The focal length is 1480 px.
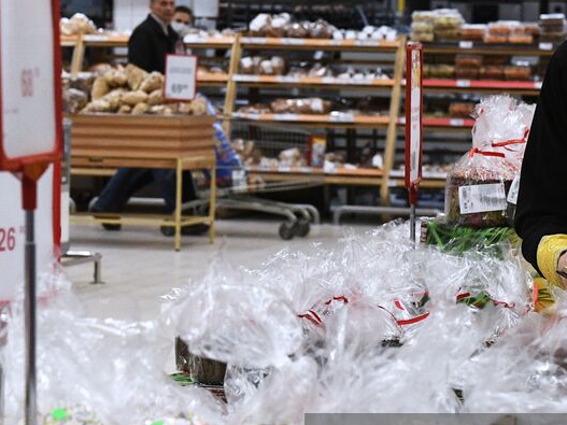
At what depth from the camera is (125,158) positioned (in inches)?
438

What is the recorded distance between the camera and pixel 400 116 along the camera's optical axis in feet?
41.6

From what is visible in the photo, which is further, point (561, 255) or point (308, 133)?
point (308, 133)

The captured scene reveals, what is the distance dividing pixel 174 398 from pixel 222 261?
2.28ft

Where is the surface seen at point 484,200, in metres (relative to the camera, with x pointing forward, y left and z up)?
(3.95, -0.54, 0.03)

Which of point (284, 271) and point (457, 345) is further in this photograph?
point (284, 271)

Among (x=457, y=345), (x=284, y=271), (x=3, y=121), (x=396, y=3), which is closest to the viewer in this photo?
(x=3, y=121)

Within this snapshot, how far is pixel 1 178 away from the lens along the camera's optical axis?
7.47 feet

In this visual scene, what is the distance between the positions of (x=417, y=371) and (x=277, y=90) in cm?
1186

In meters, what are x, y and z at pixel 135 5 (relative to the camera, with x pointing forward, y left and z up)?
(16.19, 1.63, 2.26)

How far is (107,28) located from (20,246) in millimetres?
13234

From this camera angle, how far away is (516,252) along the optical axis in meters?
3.41

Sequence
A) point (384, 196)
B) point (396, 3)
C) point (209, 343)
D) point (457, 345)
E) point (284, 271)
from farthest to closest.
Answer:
point (396, 3)
point (384, 196)
point (284, 271)
point (209, 343)
point (457, 345)

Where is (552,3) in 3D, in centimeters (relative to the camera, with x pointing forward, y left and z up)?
(1436, -262, 204)

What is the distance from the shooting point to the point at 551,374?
6.05 ft

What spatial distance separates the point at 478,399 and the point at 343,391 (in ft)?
0.55

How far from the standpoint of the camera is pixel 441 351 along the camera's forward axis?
1708 mm

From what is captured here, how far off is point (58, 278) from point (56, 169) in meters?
0.65

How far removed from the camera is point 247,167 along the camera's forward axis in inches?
500

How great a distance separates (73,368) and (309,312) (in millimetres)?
569

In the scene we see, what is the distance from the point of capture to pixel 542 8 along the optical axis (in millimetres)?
14410

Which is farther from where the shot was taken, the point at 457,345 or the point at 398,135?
the point at 398,135

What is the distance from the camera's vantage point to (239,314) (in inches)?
87.4
